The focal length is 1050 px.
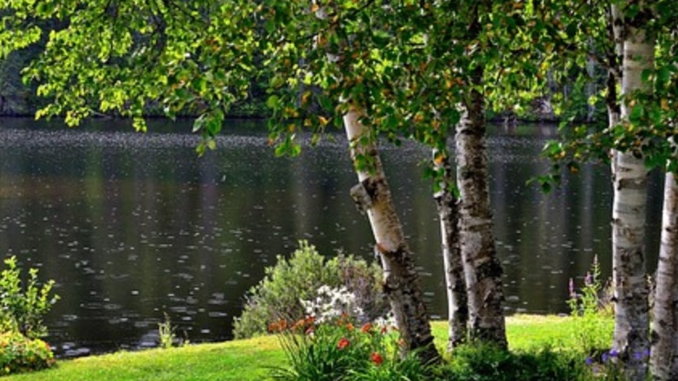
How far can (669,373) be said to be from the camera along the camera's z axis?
28.7 feet

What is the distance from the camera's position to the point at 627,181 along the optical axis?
8.27 meters

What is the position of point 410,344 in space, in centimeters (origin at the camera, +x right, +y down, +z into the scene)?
(67, 144, 990)

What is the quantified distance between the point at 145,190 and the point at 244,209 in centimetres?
770

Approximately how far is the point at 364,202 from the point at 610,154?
380 centimetres

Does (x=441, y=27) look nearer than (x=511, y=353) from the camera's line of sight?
Yes

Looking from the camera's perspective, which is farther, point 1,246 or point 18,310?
point 1,246

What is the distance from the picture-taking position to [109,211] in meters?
41.0

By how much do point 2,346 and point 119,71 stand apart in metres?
4.71

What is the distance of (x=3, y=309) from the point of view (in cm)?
1759

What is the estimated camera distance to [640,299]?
29.1 feet

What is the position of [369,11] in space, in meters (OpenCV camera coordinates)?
(0.19, -1.10, 6.45)

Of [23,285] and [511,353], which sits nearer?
[511,353]

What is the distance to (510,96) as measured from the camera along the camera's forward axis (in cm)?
1142

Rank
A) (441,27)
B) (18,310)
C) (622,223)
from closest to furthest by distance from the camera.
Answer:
(441,27)
(622,223)
(18,310)

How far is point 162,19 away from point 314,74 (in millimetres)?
3695

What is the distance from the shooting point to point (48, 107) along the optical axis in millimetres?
10174

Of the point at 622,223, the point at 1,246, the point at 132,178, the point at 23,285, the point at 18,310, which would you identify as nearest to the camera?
the point at 622,223

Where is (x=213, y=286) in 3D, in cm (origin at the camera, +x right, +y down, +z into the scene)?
(-336, 257, 2822)

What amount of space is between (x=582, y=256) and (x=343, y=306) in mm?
16851

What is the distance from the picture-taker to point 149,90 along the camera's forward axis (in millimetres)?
8482

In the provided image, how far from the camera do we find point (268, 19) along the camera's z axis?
587cm

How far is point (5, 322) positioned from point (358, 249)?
1712 centimetres
